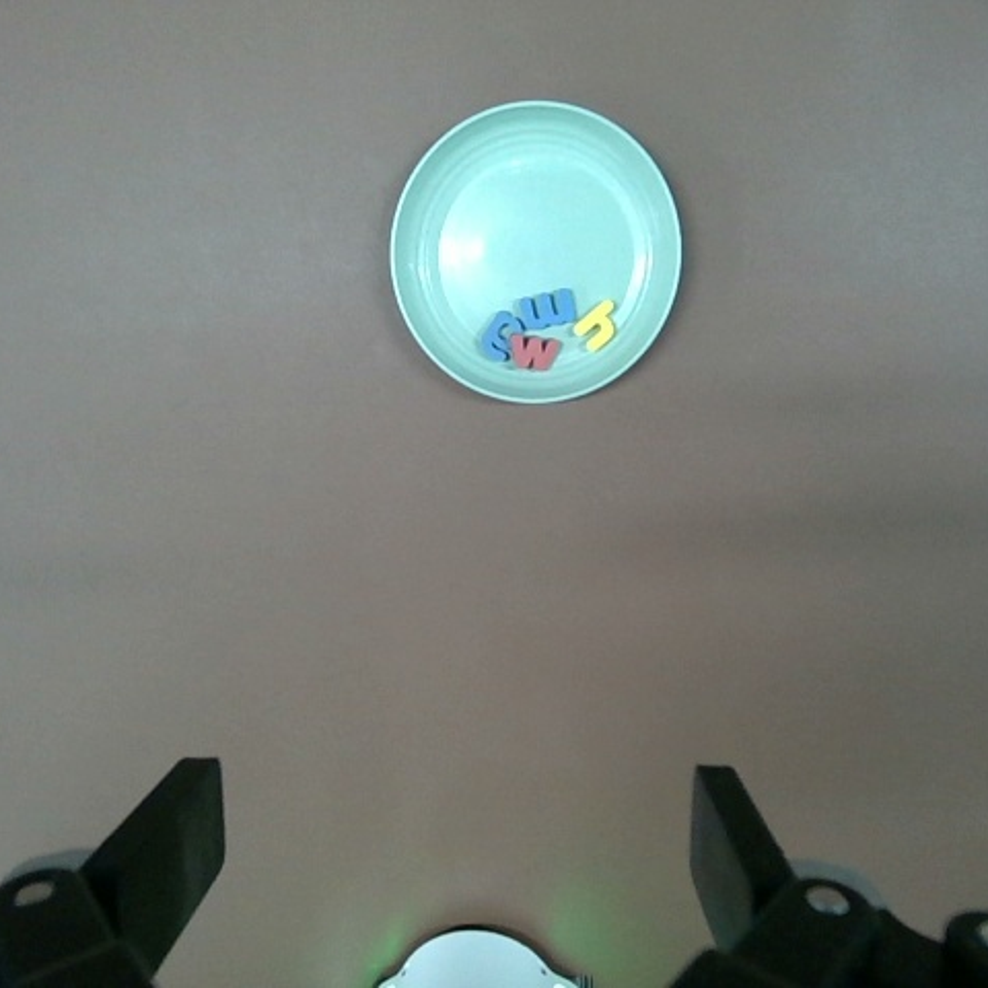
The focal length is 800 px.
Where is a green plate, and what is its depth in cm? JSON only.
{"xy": [534, 200], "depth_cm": 55.7}
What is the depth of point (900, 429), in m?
0.588
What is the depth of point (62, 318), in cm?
59.2
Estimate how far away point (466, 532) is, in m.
0.621
